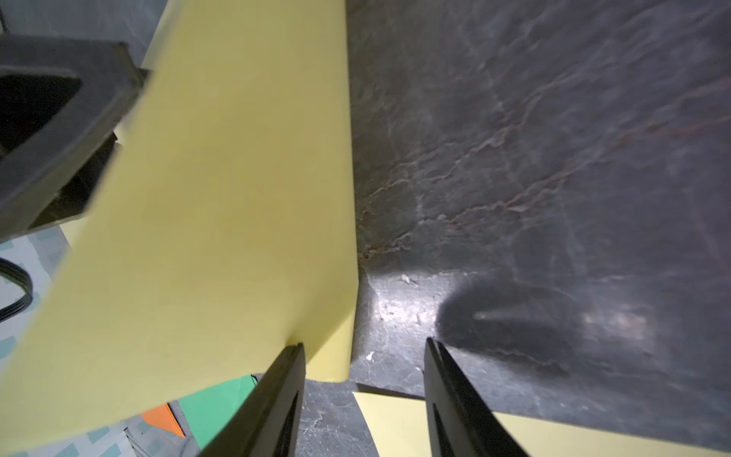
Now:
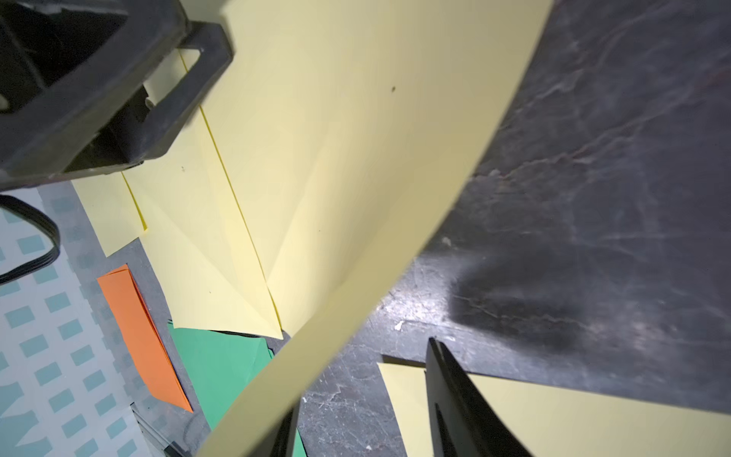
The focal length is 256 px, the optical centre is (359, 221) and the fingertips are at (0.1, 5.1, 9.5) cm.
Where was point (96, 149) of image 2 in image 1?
[64, 201]
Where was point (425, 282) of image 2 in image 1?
[390, 316]
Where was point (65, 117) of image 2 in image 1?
[23, 185]
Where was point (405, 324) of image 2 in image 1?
[375, 355]
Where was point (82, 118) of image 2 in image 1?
[39, 183]
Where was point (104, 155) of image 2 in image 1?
[72, 205]
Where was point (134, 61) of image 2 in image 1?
[91, 125]
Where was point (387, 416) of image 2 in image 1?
[366, 441]
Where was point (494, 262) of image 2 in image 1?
[450, 299]
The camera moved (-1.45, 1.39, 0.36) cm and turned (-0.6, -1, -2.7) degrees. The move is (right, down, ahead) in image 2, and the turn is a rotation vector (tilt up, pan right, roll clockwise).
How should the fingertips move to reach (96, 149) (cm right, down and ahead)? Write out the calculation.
Same point in image 1: (64, 201)
Lens distortion: small, but non-square pixels can throw off triangulation
Estimated depth ≈ 12.9 cm
Right of the camera ≈ -13.3 cm
Down from the camera ≈ -3.3 cm
From the fingertips = (right, down, depth) - fingertips = (-13.3, -3.3, 12.9) - (0.1, 5.1, 9.5) = (-13.4, -8.4, 3.4) cm
If I closed now, would that point be between the fingertips? no
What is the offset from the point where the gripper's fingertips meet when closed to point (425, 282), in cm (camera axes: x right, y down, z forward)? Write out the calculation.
Same point in image 1: (390, 316)
Lens distortion: small
Without the rotation = (390, 316) rotated by (0.6, 1, 2.7) degrees = (390, 315)
Shift in x = 390 - 425 = -35 px
Pixels from centre = 390 - 359 = 31 px
Depth = (focal length × move right - pixels from centre × move ahead) / shift = (256 × (-1.45) - 31 × 0.36) / (-35) = (-371.2 - 11.16) / (-35) = -382.36 / (-35) = 10.9 cm
Right of the camera ≈ 2.8 cm
Down from the camera ≈ 2.4 cm
From the fingertips = (right, down, depth) - fingertips = (2.8, 2.4, 10.9) - (0.1, 5.1, 9.5) = (2.7, -2.7, 1.4) cm
If I closed now, would that point be between the fingertips? no
